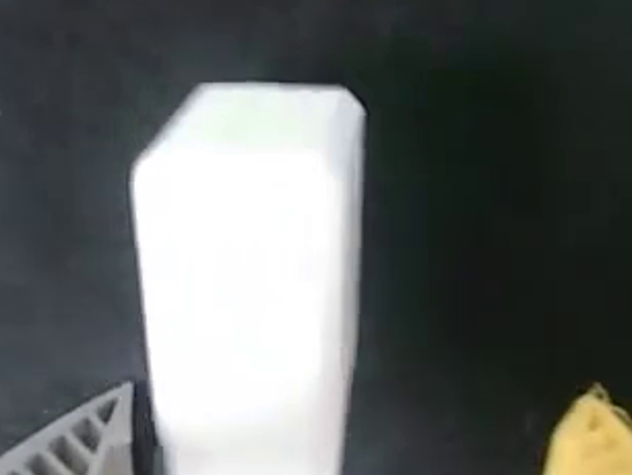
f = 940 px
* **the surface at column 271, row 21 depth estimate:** 0.13 meters
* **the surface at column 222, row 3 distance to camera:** 0.13 meters
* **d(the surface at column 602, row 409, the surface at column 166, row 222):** 0.06 meters
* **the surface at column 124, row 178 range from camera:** 0.13 meters
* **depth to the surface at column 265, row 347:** 0.10 meters
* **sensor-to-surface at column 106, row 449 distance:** 0.11 meters
